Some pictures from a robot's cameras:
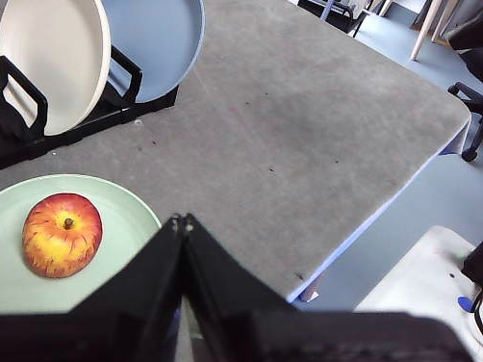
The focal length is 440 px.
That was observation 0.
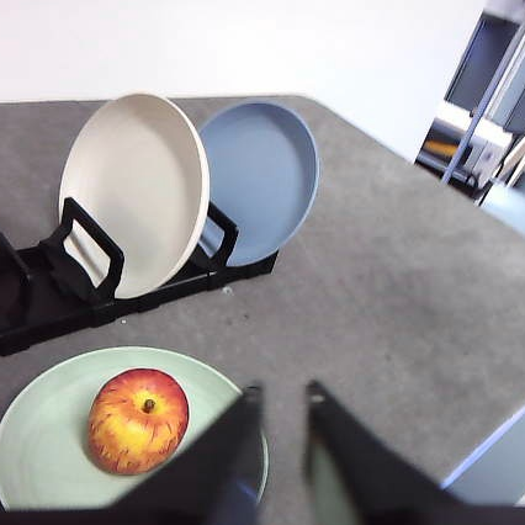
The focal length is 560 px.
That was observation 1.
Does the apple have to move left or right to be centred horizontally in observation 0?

Right

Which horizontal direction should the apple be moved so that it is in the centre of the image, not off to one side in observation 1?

Right

